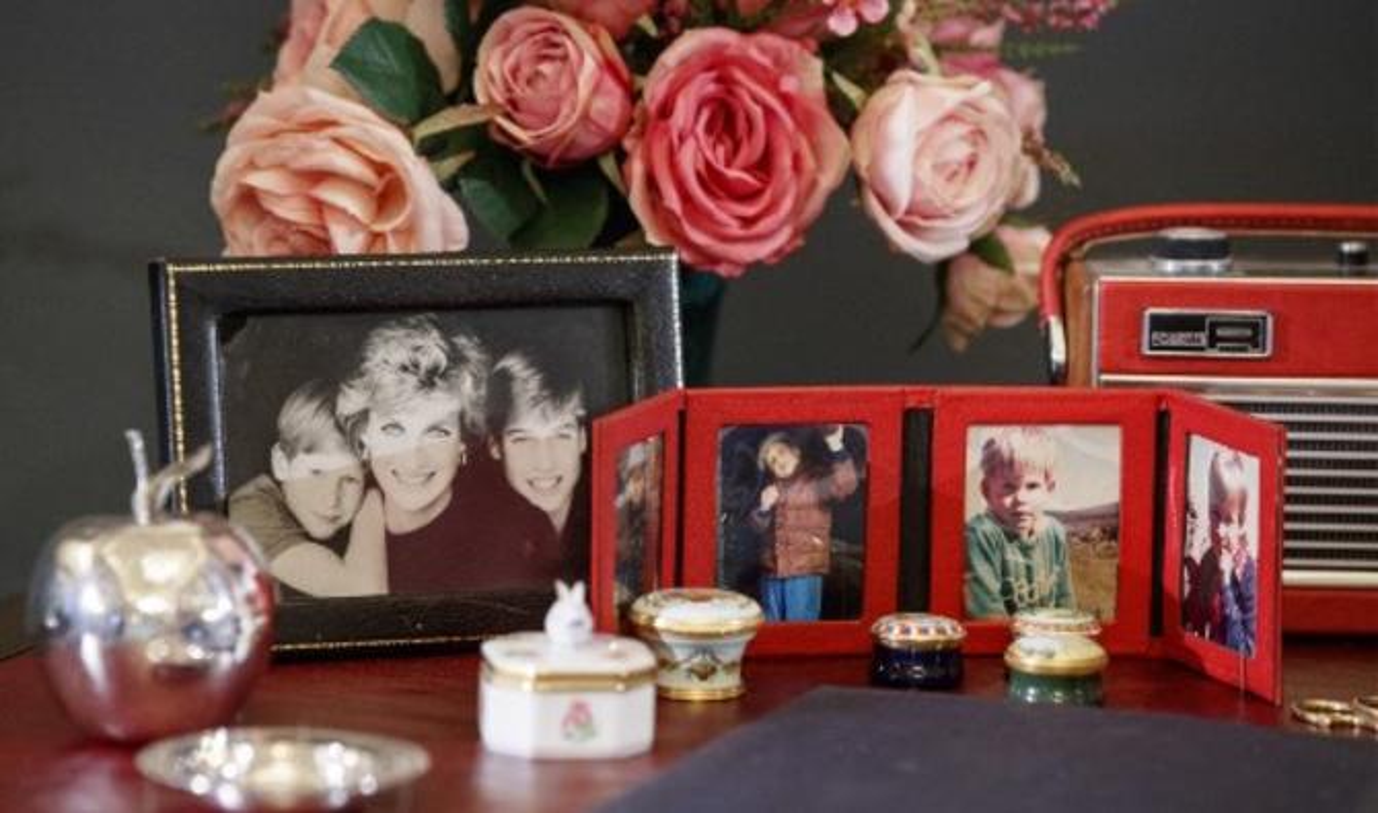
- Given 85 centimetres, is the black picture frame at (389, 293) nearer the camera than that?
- no
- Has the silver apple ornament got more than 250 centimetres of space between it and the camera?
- no
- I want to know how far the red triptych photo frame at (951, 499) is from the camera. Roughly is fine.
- 158 centimetres
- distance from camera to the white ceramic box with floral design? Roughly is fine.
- 141 centimetres
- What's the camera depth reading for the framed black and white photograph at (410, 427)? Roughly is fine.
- 155 centimetres
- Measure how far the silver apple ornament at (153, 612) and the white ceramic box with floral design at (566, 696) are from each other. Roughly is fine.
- 15 centimetres
